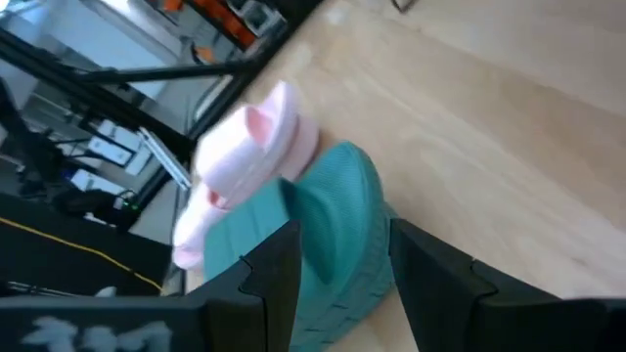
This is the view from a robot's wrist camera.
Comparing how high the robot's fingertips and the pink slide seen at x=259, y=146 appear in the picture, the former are lower.
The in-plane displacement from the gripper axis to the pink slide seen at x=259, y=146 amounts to 64mm left and 22mm down.
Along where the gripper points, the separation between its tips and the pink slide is 201mm.
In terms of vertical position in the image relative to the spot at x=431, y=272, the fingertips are further up.
